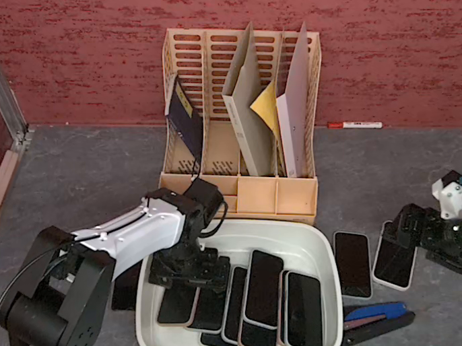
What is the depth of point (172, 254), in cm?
79.3
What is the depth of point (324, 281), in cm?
94.6
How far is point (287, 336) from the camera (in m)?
0.857
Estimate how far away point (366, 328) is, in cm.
88.0
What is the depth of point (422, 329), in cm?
91.4
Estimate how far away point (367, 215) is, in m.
1.073
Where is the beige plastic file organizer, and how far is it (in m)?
(243, 192), 1.043 m
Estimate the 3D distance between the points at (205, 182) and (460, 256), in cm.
40.6
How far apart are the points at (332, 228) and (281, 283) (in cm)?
20.1
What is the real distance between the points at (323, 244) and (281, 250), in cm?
10.1
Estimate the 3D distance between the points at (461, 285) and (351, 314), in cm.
25.2
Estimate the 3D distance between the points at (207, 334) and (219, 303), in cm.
6.2
